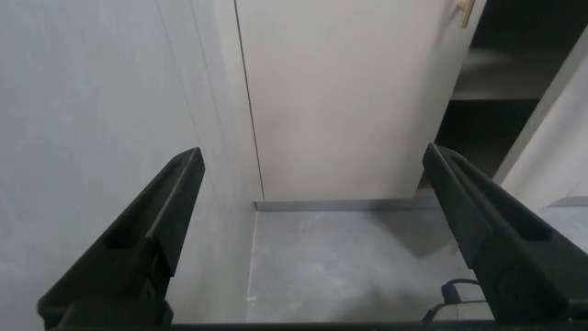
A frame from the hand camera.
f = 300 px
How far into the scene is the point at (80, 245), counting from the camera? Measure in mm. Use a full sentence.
The distance from the camera to the point at (80, 245) is 171 millimeters.
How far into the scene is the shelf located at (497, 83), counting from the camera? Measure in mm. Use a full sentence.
The distance from the camera to the shelf located at (497, 83) is 624 millimeters.
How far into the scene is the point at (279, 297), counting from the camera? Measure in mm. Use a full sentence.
The distance from the camera to the point at (279, 297) is 715 millimeters.
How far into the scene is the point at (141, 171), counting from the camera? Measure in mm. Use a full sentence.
The distance from the camera to the point at (141, 171) is 237 millimeters.
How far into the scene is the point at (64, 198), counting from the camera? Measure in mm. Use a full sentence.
The distance from the camera to the point at (64, 198) is 160 millimeters.
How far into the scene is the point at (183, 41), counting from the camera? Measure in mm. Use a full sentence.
The distance from the camera to the point at (183, 41) is 313 millimeters.
